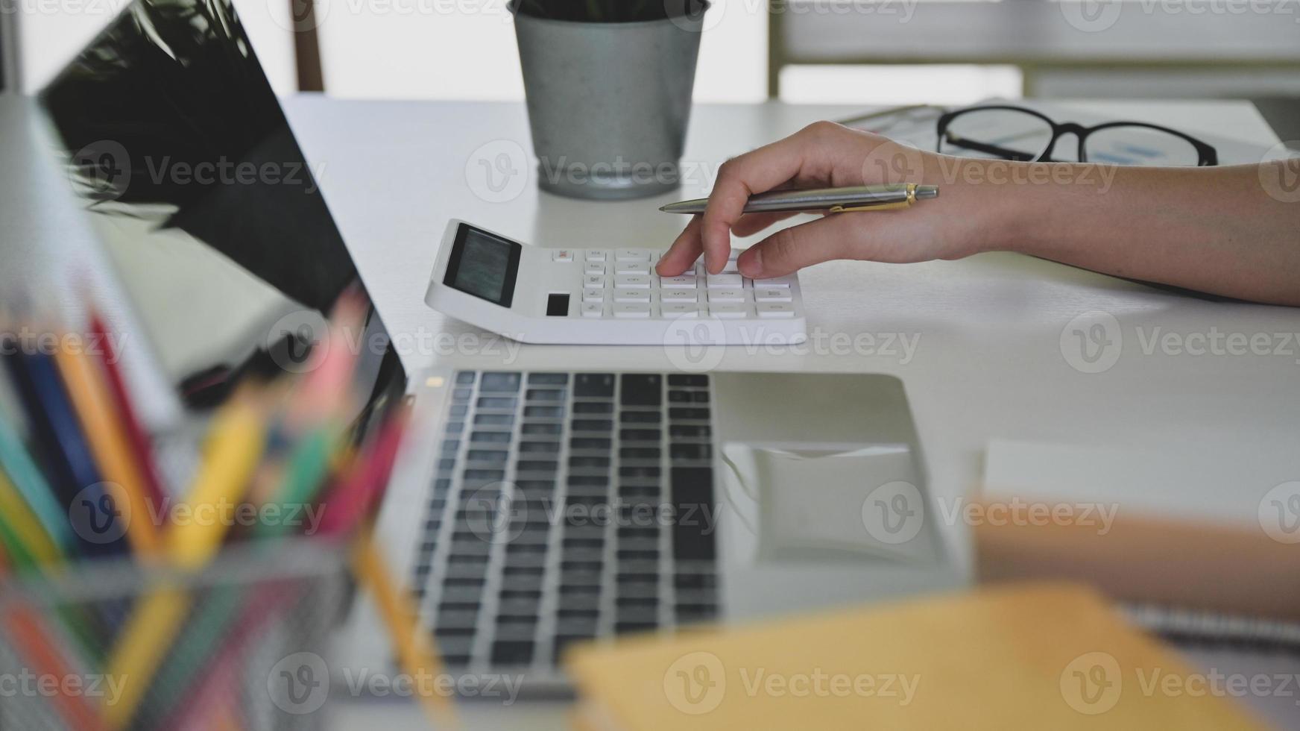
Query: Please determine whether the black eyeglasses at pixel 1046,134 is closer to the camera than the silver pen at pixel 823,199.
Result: no
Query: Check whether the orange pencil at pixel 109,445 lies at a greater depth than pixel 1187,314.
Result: no
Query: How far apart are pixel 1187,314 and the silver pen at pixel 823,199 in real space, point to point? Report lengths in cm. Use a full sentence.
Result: Pixel 1187,314 and the silver pen at pixel 823,199 sit about 18.7 cm from each other.
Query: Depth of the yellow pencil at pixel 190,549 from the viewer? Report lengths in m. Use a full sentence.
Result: In camera coordinates, the yellow pencil at pixel 190,549 has a depth of 0.568 m.
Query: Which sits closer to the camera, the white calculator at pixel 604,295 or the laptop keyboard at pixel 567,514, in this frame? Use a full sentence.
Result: Between the white calculator at pixel 604,295 and the laptop keyboard at pixel 567,514, the lens is nearest to the laptop keyboard.
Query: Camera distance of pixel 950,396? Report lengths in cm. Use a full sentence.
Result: From where the picture was taken, pixel 950,396 is about 82.2 cm away.
